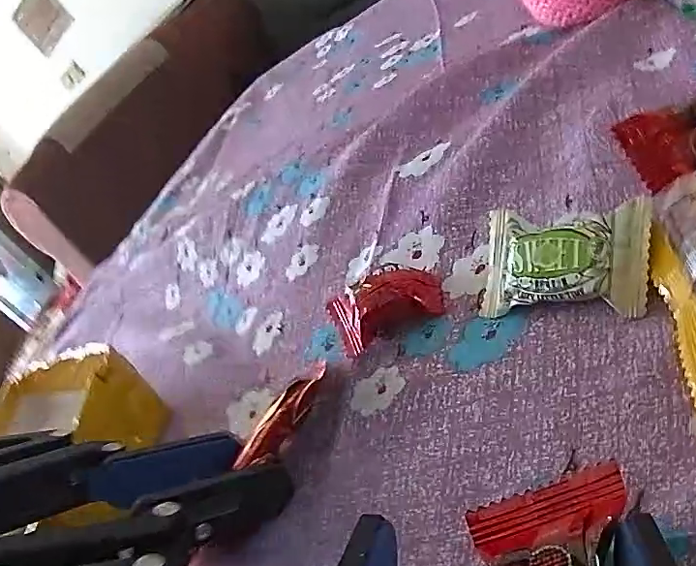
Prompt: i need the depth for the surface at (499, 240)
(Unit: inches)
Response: Around 7.3 inches

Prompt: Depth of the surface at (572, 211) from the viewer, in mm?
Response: Around 197 millimetres

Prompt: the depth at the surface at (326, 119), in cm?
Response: Around 44.7 centimetres

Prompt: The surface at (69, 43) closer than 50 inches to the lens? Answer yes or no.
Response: No

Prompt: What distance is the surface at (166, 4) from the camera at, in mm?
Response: Around 2030 millimetres

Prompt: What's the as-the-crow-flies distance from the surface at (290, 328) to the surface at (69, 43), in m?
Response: Around 2.648 metres

